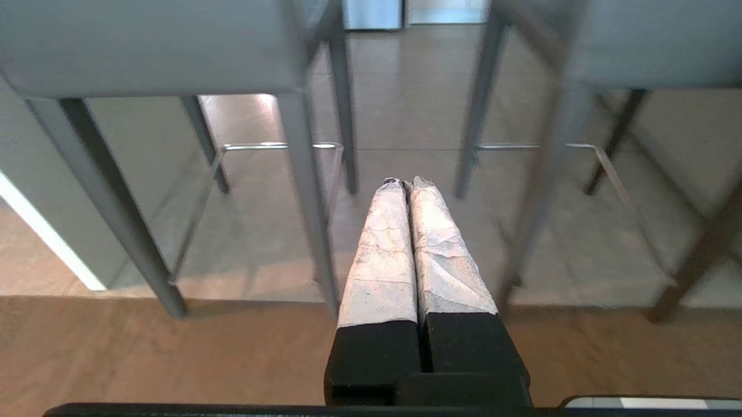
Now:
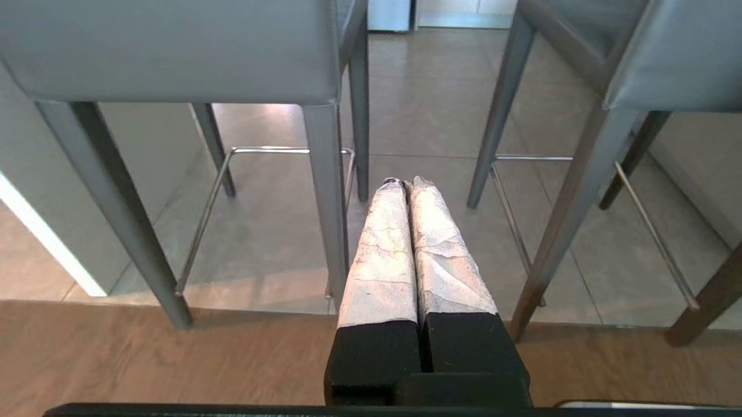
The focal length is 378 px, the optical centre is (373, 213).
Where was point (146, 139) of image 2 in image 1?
[140, 139]
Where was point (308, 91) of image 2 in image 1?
[275, 80]
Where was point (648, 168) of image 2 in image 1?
[634, 154]
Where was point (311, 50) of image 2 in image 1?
[275, 41]
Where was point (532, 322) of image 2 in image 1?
[516, 304]
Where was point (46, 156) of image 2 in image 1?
[43, 155]
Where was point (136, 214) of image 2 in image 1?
[127, 206]
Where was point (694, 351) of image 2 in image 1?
[674, 328]
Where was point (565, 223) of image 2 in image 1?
[533, 203]
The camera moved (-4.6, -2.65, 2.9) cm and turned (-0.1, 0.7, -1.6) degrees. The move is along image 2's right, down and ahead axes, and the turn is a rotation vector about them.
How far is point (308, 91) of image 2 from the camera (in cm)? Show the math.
Same point in image 1: (275, 80)
Lens distortion: small
Without the rotation = (275, 80) rotated by (0.1, -0.7, 1.6) degrees = (274, 76)
Parallax in x = 274 - 308 = -34 px
Pixels from centre = 274 - 373 = -99 px
Depth = (focal length * move right - pixels from centre * move ahead) / parallax = (378 * (-4.6) - (-99) * 2.9) / (-34) = (-1738.8 - (-287.1)) / (-34) = -1451.7 / (-34) = 42.7 cm
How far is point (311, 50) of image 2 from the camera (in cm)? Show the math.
Same point in image 1: (275, 41)
Lens distortion: small
Without the rotation = (275, 41) rotated by (0.1, -0.7, 1.6) degrees = (275, 37)
Parallax in x = 275 - 311 = -36 px
Pixels from centre = 275 - 373 = -98 px
Depth = (focal length * move right - pixels from centre * move ahead) / parallax = (378 * (-4.6) - (-98) * 2.9) / (-36) = (-1738.8 - (-284.2)) / (-36) = -1454.6 / (-36) = 40.4 cm
